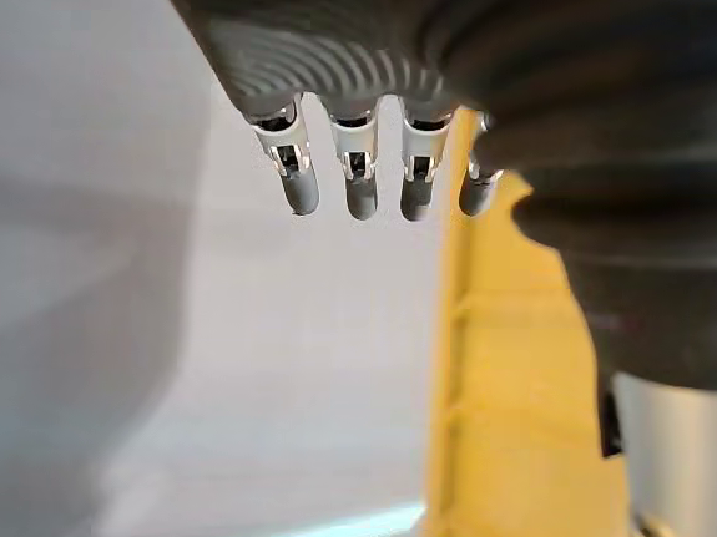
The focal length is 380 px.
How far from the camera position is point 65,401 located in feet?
0.767

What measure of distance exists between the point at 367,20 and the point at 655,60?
1.70 inches

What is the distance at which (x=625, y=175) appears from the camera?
0.130 feet

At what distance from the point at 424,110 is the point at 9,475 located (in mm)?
294

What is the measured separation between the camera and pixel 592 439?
0.131 metres

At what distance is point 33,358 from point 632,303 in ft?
0.950

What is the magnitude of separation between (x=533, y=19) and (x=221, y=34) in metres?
0.055

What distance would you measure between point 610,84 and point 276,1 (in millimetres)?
54

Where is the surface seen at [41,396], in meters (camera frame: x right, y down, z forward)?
(-0.184, 0.075, 0.228)

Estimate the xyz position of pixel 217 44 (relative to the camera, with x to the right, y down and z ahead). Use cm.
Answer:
(-2.7, -4.3, 7.6)

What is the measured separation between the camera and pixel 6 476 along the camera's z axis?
0.720 ft

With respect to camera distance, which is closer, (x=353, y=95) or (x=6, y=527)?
(x=353, y=95)

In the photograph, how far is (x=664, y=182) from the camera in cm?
3.8

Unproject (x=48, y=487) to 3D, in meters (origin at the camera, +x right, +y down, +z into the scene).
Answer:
(-0.184, 0.131, 0.230)

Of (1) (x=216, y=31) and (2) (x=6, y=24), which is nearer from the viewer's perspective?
(1) (x=216, y=31)

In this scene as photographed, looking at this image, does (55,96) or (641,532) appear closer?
(641,532)

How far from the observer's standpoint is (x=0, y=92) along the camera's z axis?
0.219 meters

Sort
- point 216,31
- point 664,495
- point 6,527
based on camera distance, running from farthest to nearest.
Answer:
point 6,527 > point 216,31 > point 664,495

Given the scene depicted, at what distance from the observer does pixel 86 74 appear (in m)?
0.239

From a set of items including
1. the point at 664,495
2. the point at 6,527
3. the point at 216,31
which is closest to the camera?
the point at 664,495

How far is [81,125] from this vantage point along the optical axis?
23.8 cm

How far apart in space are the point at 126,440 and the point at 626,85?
12.01 inches

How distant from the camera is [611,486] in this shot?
13.8 cm
